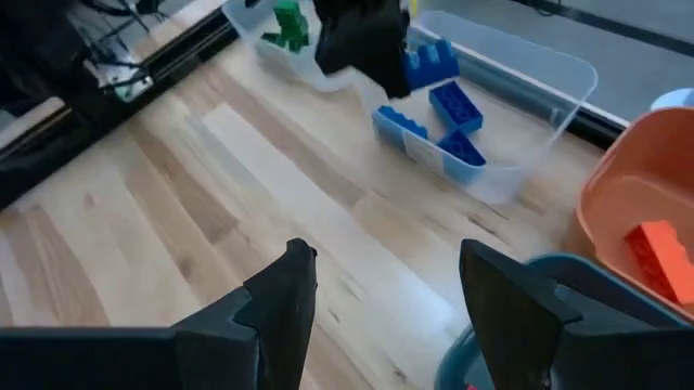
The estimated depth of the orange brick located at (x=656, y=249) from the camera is 27.0 cm.
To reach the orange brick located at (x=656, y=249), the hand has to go right.
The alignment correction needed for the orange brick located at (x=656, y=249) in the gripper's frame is 22.4 cm right and 7.6 cm down.
